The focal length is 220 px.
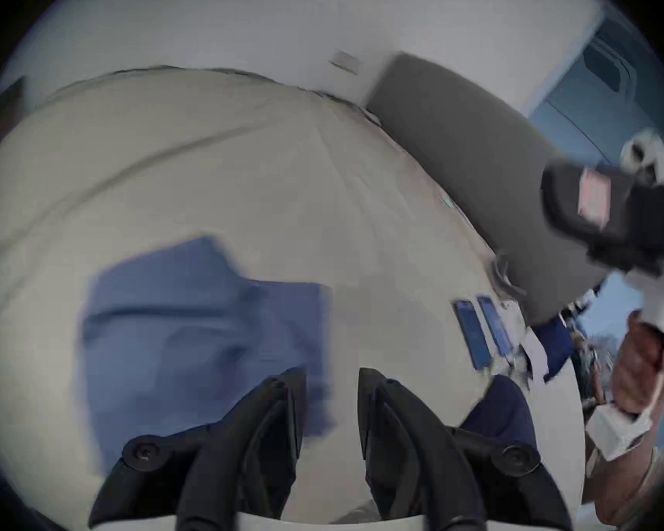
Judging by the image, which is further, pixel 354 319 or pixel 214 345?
pixel 354 319

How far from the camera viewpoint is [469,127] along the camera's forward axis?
698mm

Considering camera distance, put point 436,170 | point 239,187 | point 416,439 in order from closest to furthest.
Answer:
point 416,439
point 239,187
point 436,170

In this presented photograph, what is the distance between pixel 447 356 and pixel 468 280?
10.51 inches

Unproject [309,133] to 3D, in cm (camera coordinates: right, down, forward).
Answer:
(-6.5, -38.1, 56.0)

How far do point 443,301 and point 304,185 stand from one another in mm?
348

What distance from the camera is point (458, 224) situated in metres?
0.712

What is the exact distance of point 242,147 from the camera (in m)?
0.381

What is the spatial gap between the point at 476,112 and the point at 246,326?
43.04 inches

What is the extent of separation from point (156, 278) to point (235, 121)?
1.472 ft

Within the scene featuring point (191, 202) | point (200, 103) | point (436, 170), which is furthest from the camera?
point (436, 170)

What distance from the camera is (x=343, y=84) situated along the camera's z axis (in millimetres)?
1041

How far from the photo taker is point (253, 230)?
280mm

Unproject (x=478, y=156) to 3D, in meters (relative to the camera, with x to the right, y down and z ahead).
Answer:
(0.587, -0.450, 0.694)

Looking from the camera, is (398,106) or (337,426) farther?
(398,106)

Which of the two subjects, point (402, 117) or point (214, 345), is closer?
point (214, 345)

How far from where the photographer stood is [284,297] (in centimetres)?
24.7

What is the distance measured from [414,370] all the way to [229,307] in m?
0.254

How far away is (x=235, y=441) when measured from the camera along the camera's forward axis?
4.6 centimetres

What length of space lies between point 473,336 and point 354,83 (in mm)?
1440

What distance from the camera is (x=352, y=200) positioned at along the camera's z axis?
437 millimetres

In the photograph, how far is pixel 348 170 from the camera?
1.697 feet

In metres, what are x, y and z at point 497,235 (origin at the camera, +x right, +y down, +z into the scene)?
(0.624, -0.122, 0.677)
